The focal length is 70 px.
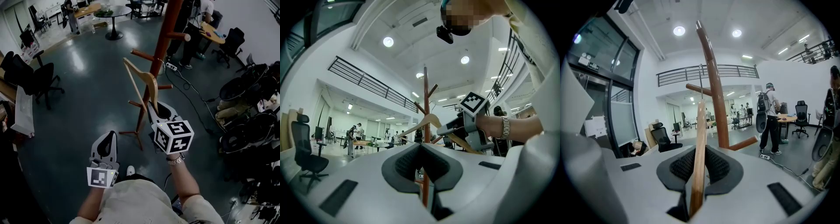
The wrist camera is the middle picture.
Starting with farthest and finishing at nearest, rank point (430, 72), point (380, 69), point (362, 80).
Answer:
1. point (430, 72)
2. point (380, 69)
3. point (362, 80)

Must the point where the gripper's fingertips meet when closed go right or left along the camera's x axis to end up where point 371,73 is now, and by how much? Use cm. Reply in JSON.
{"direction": "left", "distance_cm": 280.1}

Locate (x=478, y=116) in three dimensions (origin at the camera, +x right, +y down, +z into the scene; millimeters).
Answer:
(177, 14, 162)

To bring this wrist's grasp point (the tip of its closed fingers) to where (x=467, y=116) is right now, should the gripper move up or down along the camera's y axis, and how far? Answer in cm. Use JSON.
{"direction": "up", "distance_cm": 4.0}

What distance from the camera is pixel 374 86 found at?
3090 millimetres

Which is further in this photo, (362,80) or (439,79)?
(439,79)

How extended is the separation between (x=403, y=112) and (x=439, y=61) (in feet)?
15.583

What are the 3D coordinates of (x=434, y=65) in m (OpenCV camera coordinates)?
(1.168, -3.687, 4.570)

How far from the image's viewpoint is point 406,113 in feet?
15.954

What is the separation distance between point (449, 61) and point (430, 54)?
5.193 feet

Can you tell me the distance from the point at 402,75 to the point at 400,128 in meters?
6.058

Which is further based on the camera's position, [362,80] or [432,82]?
[432,82]

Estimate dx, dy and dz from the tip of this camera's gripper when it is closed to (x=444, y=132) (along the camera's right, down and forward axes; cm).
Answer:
(8.4, 2.7, 12.6)

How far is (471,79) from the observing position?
5256 millimetres

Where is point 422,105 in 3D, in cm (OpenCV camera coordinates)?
(27.4, -57.3, 628.9)

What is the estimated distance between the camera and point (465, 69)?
4.417 metres

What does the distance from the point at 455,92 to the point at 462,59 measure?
15.150ft

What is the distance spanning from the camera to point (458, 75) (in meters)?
5.190

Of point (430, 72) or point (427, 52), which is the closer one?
point (427, 52)

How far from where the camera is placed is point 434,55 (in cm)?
381.5

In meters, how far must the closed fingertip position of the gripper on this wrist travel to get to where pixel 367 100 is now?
3.693

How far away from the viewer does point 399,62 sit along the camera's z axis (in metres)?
4.217

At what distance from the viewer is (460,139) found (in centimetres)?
20.6

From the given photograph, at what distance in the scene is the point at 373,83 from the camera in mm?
3112

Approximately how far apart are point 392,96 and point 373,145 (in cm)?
319.8

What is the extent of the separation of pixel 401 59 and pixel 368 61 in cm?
236.8

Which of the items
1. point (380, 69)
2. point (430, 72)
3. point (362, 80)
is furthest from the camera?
point (430, 72)
